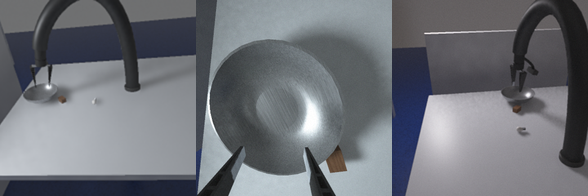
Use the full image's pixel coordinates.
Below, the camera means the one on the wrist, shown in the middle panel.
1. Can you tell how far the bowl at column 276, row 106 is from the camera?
0.168 m
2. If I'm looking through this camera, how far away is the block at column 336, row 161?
0.156 m
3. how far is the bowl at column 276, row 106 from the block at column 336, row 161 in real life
0.134 m
